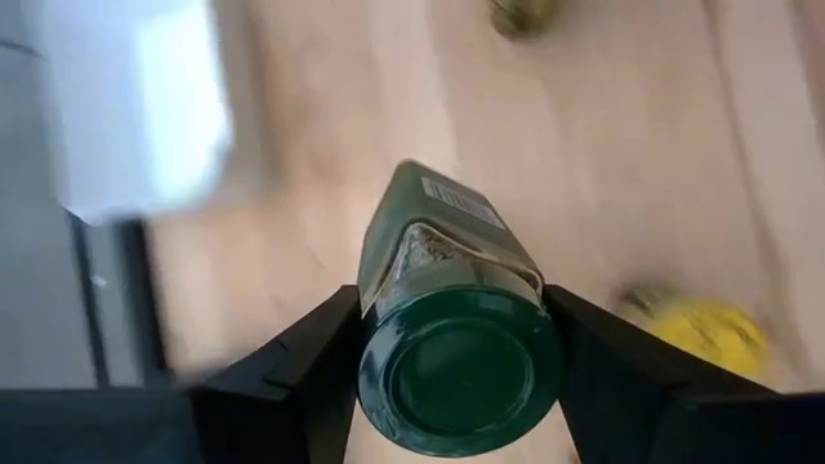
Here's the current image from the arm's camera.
Operator: I want to know the distance between the gripper fingertips and the green-lidded jar at pixel (462, 371). Give it in meters. Round it. Just the number.
Robot: 0.03
